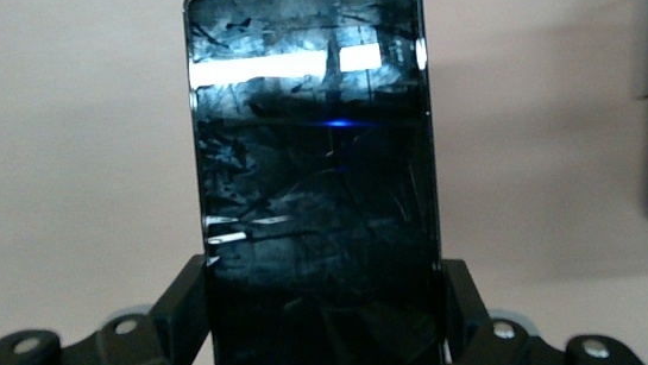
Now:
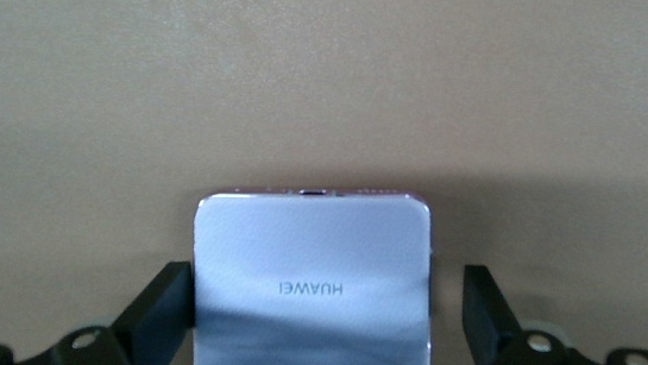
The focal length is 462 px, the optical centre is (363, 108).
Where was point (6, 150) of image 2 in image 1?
[107, 151]
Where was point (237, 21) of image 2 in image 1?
hidden
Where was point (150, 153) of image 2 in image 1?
[172, 138]
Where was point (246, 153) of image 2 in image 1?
hidden
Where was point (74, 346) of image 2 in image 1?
on the gripper
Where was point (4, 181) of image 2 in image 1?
[110, 164]
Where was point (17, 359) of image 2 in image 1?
on the gripper
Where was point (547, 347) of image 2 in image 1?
on the gripper
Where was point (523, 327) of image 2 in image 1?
on the gripper
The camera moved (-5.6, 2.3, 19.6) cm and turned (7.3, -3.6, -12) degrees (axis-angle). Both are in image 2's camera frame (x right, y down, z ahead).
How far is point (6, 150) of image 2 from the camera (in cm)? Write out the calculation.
Match in image 1: (107, 151)
Lens distortion: small
Without the rotation = (107, 151) rotated by (-7.3, 3.6, 12) degrees = (131, 158)
Shift in x = 131 - 6 = 125 px
Pixels from centre = 131 - 363 = -232 px
Depth = (focal length · move right - pixels from centre · move ahead) / shift = (462 · (-5.6) - (-232) · 19.6) / 125 = (-2587.2 - (-4547.2)) / 125 = 1960 / 125 = 15.7 cm
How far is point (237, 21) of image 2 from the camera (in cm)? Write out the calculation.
Match in image 1: hidden, so can't triangulate
Depth by eye ≈ 15.8 cm
